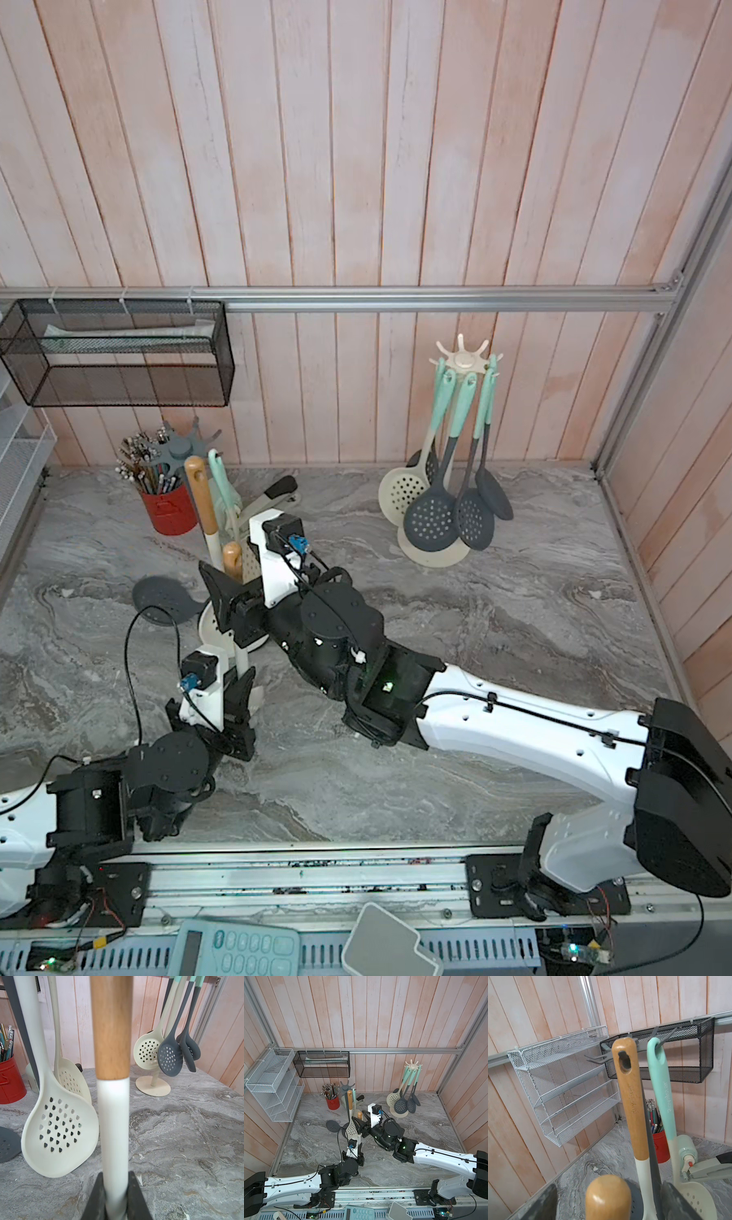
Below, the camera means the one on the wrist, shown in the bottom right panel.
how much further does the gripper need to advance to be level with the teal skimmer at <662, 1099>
8.5 centimeters
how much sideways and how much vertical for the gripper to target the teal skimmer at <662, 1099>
right by 5.1 centimeters, then up by 1.7 centimeters
